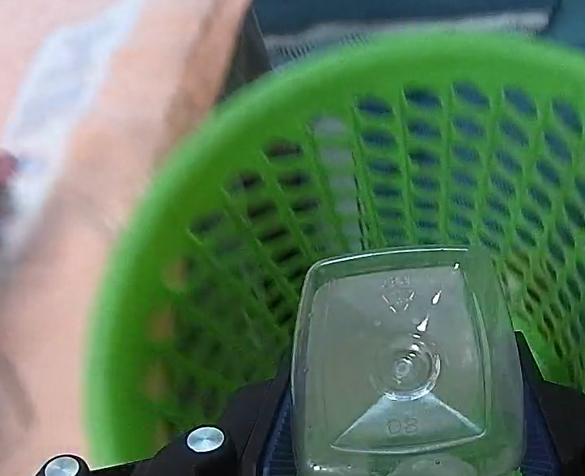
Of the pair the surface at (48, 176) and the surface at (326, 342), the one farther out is the surface at (48, 176).
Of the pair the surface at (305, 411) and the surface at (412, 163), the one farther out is the surface at (412, 163).
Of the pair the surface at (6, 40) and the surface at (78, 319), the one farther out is the surface at (6, 40).
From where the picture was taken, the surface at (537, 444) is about 76 millimeters away.
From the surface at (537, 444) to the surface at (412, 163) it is 194 millimeters.
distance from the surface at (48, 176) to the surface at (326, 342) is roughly 209 millimeters
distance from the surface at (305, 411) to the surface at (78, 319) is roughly 130 millimeters
